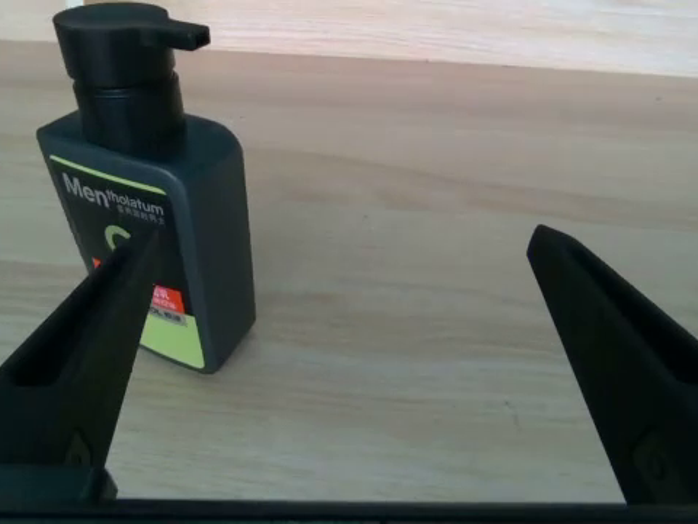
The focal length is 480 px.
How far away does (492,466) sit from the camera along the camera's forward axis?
0.637 feet

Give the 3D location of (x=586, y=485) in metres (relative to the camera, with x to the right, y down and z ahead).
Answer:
(0.092, 0.087, 0.193)

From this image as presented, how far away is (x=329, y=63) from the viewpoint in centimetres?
50.3

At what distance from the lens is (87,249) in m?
0.18

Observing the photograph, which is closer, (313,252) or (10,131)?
(313,252)

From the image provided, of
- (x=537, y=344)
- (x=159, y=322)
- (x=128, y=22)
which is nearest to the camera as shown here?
(x=128, y=22)

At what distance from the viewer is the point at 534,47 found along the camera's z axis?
0.51m

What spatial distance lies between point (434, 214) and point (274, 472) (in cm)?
19.6

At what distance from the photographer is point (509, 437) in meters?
0.20

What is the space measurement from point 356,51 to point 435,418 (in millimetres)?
431

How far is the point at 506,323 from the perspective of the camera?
9.94 inches

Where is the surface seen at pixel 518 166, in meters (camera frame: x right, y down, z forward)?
(0.129, -0.073, 0.377)

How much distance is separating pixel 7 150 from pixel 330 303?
0.29m

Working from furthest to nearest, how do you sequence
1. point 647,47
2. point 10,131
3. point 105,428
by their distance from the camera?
point 647,47 → point 10,131 → point 105,428

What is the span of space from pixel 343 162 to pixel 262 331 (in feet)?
0.57

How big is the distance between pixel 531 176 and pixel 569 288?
28.7 centimetres

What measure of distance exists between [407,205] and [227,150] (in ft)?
0.59

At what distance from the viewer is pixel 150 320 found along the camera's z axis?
0.640 ft

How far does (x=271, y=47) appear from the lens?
522mm

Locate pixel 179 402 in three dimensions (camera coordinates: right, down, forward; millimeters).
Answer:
(-73, 60, 200)

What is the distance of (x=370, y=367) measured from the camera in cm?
22.4

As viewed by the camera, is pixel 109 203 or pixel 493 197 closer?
pixel 109 203

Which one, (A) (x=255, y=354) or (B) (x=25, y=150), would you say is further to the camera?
(B) (x=25, y=150)
